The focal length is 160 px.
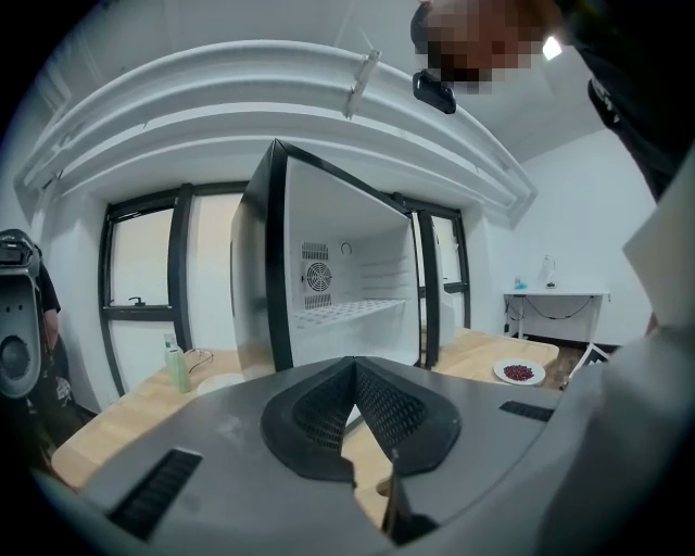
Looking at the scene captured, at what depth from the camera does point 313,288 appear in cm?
43.4

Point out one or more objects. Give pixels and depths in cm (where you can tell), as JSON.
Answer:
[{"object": "green bottle", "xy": [177, 363]}, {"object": "white dish", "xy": [217, 383], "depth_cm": 35.6}, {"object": "small white table", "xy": [570, 292]}, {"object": "black mini fridge", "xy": [337, 316]}]

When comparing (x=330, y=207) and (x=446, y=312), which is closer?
(x=330, y=207)

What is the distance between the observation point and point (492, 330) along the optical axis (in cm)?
137.3

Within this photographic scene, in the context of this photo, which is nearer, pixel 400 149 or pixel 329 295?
pixel 329 295

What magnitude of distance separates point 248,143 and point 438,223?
1.741m

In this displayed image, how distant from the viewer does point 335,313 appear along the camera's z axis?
13.53 inches

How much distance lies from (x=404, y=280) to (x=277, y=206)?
0.388m

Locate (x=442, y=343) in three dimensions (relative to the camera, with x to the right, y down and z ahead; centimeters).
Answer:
(28.5, 20.1, 44.6)

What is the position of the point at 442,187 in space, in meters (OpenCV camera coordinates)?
(0.800, -0.786, 1.196)

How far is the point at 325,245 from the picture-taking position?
1.585 ft

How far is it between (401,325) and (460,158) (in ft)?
4.832

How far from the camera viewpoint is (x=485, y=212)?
1421 millimetres

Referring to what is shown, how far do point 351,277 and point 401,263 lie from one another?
0.565ft

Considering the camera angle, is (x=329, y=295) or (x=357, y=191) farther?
(x=329, y=295)

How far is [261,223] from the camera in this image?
6.90 inches

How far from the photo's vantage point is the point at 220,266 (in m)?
0.916

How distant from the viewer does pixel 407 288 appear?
45.7cm
